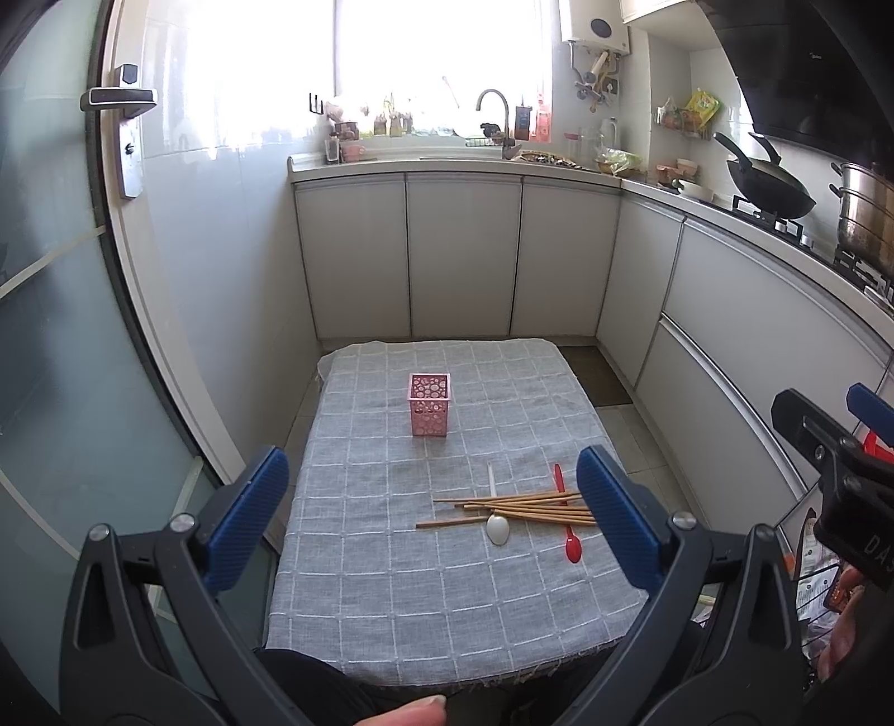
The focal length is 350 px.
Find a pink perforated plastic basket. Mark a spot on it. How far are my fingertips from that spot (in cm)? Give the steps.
Where the fingertips would meet: pixel (431, 443), depth ≈ 13.1 cm
Pink perforated plastic basket: pixel (429, 389), depth ≈ 64.8 cm
Ahead = object depth - fingertip depth = 64.8 - 13.1 = 51.7 cm
Right of the fingertips ≈ -0.3 cm
Down from the fingertips ≈ 3.2 cm
Total distance = √(ahead² + right² + down²) = √(51.7² + (-0.3)² + 3.2²) = 51.8 cm
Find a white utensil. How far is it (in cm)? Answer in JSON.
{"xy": [498, 525], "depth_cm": 47.1}
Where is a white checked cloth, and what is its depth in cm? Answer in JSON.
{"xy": [395, 603], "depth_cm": 36.8}
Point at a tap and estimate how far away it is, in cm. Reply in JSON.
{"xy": [507, 142], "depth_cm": 133.1}
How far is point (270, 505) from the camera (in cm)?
9.7
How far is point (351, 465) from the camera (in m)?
0.568
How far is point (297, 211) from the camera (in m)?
1.032
